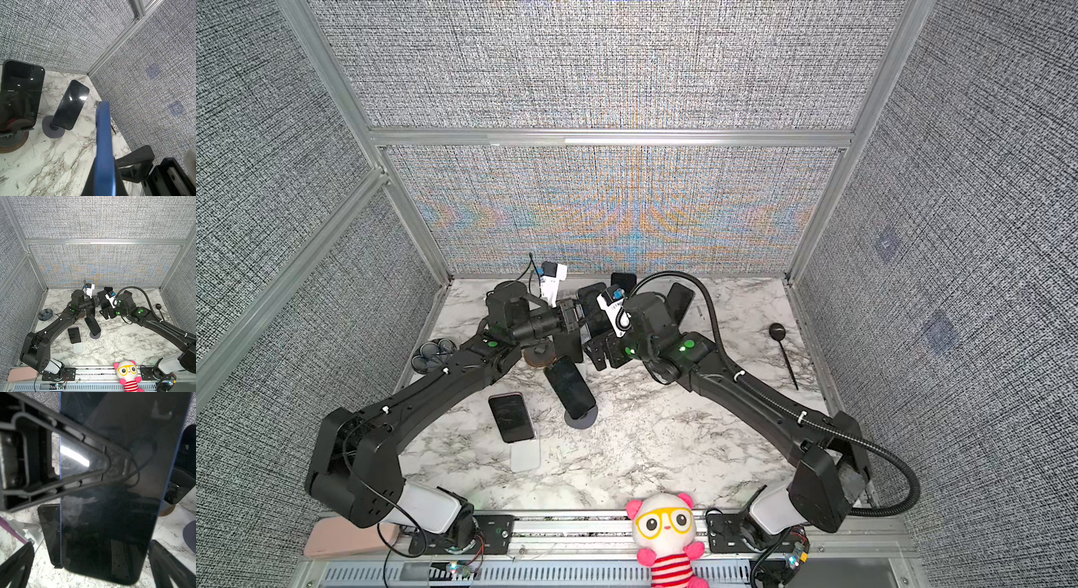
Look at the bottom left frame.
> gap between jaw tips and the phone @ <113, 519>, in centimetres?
3.8 cm.
